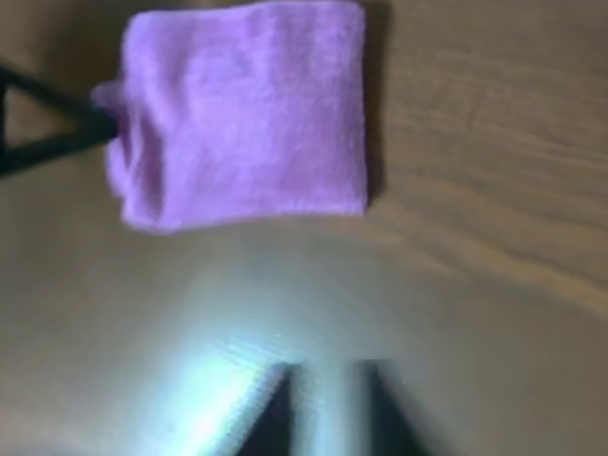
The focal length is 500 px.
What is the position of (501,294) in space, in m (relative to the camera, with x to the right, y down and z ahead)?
(0.108, 0.036, 0.268)

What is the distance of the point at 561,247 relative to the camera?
0.851 feet

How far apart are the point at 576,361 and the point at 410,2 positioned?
8.76 inches

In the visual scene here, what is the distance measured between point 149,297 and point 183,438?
0.303 feet

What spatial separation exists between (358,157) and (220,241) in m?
0.105

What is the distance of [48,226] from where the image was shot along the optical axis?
0.363m

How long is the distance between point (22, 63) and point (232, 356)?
0.273m

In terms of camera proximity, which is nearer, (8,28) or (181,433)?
(181,433)

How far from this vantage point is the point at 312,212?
0.302 meters

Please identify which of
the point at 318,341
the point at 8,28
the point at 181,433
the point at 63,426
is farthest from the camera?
the point at 8,28

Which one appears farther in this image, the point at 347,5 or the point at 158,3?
the point at 158,3

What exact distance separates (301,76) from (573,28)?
15.2cm

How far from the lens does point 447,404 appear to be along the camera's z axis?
0.897ft

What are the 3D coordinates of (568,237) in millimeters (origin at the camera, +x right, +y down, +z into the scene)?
(141, 5, 259)

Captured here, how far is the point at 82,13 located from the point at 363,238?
0.266m

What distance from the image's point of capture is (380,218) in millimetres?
290

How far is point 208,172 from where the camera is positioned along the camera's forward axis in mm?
294

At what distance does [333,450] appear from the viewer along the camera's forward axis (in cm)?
29.1

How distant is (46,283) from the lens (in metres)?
0.361

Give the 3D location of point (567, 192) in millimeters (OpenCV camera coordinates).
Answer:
(141, -19, 260)

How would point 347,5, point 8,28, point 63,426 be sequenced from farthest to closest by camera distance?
point 8,28 → point 63,426 → point 347,5

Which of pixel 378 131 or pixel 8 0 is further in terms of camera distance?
pixel 8 0

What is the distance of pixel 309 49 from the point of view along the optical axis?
0.912 feet
